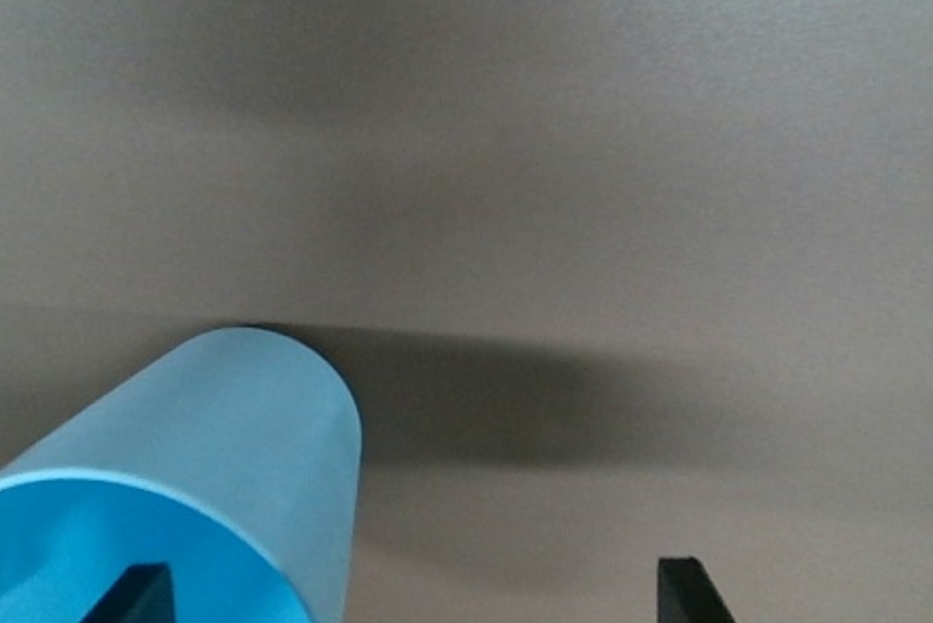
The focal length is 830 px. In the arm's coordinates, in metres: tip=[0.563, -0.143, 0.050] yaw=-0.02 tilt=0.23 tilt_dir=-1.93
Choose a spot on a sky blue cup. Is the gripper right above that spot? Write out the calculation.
Sky blue cup: at (215, 464)
Going straight down, the gripper lands at: (446, 427)
Error right in the picture ~ -0.035 m
Error up in the picture ~ 0.029 m, ignoring height (the point only appears below the landing spot because of the viewpoint)
Picture right, in the arm's axes = (cos(yaw), sin(yaw)) = (cos(-0.02), sin(-0.02)) = (1.000, -0.020)
Picture up, in the arm's axes = (-sin(yaw), cos(yaw)) = (0.020, 1.000)
Move = error right * picture right + error up * picture up = -0.035 * (1.000, -0.020) + 0.029 * (0.020, 1.000) = (-0.034, 0.030) m
Goal = tip + move = (0.563, -0.143) + (-0.034, 0.030) = (0.529, -0.113) m
Length of the move = sqrt((-0.034)**2 + 0.030**2) = 0.045 m
Lined up (within 0.02 m)? 0.045 >= 0.02, so no
